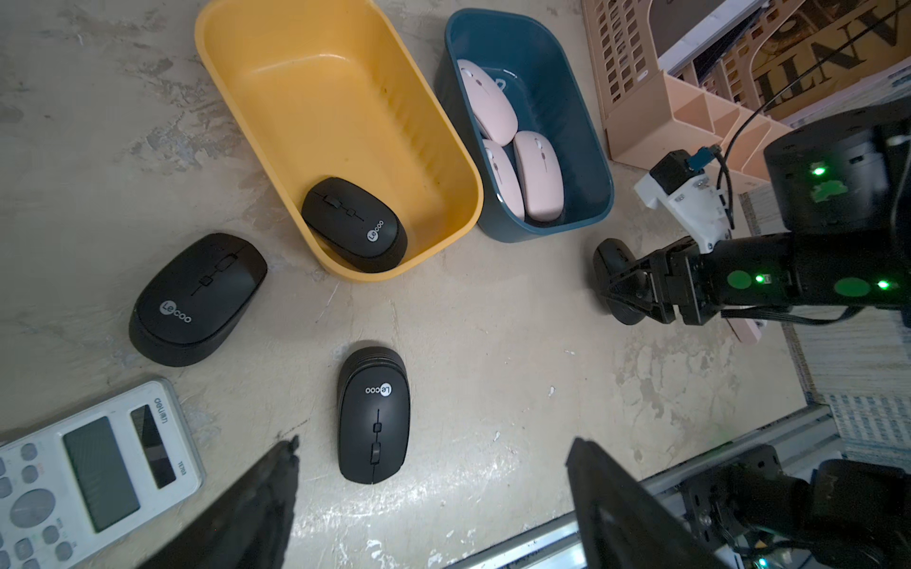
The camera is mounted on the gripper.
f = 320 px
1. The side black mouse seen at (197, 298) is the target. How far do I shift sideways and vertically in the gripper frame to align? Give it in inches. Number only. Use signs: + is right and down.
-6.8, 1.0
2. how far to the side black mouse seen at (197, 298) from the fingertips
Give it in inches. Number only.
8.7
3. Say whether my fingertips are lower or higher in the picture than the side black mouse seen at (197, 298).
lower
